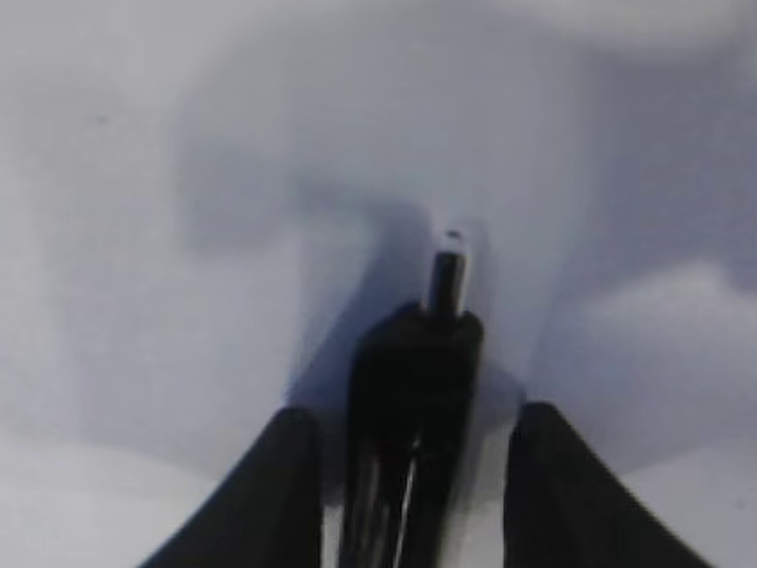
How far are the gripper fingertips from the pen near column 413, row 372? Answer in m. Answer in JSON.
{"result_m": 0.017}
